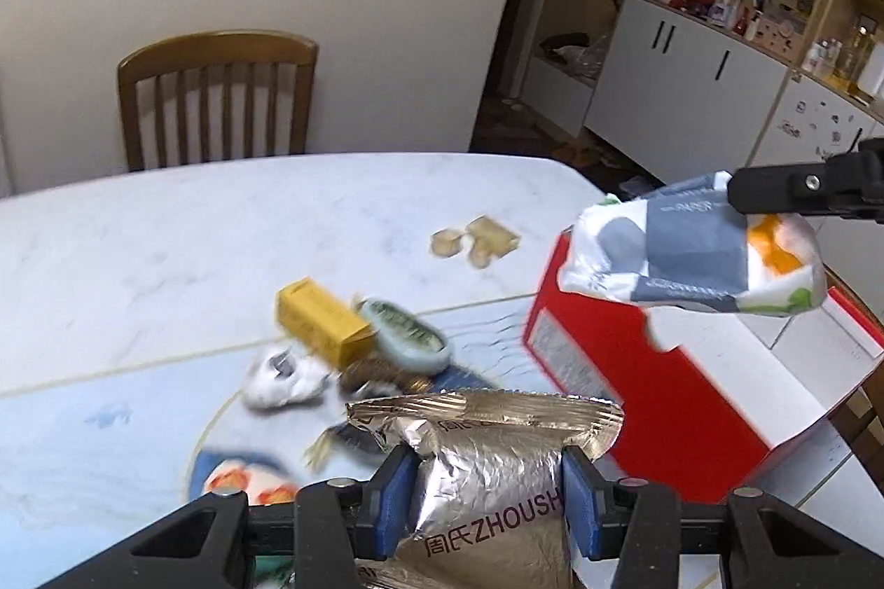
gripper opening for the yellow box	42 millimeters.
the yellow box near 311,312 → the grey-green oval case near 408,341 length	74 millimeters.
